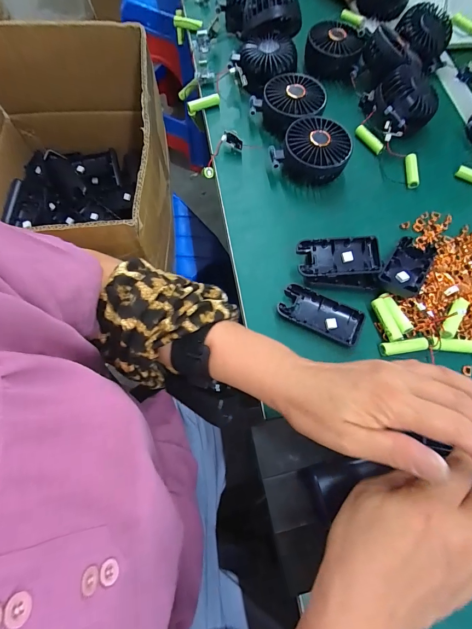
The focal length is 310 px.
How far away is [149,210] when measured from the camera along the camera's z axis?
0.362 metres

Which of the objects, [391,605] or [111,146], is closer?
[391,605]

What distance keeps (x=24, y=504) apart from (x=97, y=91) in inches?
24.37

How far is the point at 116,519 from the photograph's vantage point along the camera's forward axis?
0.640 ft

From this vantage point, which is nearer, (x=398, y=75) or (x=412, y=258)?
(x=412, y=258)

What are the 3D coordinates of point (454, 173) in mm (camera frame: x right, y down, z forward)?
(307, -199, 442)

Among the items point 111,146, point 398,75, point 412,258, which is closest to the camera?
point 412,258

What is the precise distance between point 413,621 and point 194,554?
0.249 metres

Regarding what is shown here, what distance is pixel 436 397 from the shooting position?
19.7cm

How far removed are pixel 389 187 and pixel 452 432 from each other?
1.185 feet

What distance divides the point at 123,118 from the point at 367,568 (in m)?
0.667

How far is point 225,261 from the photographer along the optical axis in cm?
65.7

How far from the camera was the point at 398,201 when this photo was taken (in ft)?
1.399

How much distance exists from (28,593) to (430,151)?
1.964 ft

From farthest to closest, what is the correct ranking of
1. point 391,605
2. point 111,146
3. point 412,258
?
point 111,146 → point 412,258 → point 391,605

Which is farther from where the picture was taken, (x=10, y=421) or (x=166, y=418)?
(x=166, y=418)

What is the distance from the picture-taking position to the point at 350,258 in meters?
0.368

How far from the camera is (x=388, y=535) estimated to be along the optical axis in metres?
0.188

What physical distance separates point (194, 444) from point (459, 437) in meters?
0.378

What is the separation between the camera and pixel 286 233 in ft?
1.309

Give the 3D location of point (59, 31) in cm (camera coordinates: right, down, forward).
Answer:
(-23.9, -38.3, 42.6)

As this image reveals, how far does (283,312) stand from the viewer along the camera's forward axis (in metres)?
0.352

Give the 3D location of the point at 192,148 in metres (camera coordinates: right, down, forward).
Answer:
(-0.174, -0.665, 1.258)
